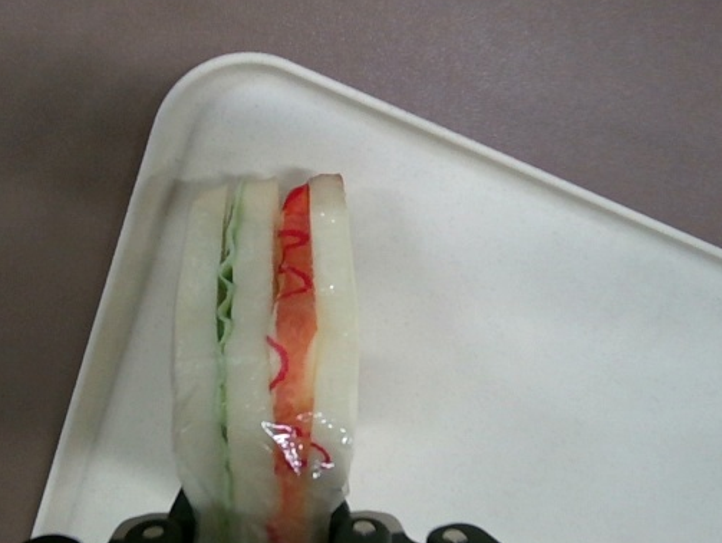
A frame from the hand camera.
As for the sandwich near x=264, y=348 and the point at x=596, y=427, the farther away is the point at x=596, y=427.
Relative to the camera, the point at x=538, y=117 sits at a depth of 202 mm.
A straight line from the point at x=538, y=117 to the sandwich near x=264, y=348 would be 133 mm long.
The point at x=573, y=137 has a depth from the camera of 206 mm.
